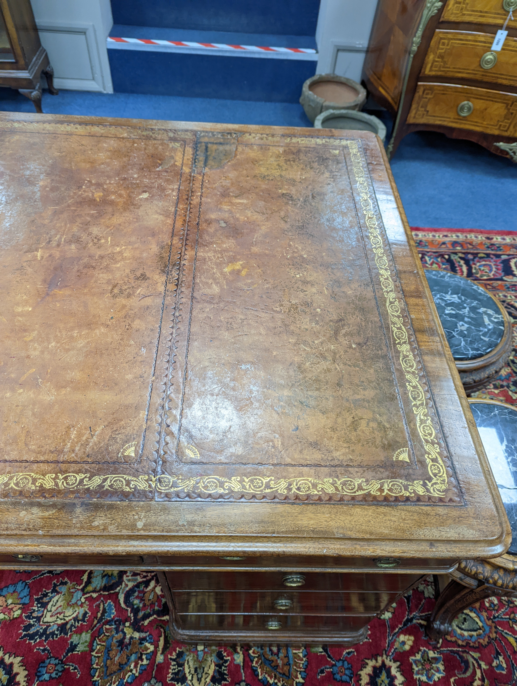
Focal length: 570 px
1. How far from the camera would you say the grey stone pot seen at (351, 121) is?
2.62m
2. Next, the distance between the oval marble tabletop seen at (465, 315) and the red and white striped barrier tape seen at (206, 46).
1.98m
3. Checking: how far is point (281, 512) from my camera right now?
1.07m
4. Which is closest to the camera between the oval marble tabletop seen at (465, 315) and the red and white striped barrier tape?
The oval marble tabletop
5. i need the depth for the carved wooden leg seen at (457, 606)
1.39m
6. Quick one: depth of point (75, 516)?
1.06m
